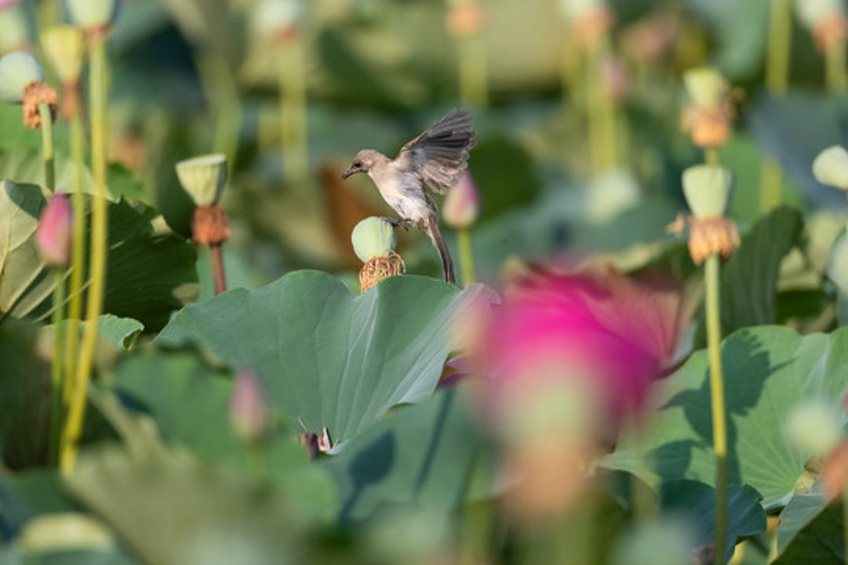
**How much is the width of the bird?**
Approximately 15 cm.

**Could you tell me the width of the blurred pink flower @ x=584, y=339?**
Maybe 19 cm.

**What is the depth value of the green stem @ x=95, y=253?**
The depth is 269 cm.

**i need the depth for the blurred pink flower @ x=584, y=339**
Depth: 229 cm.

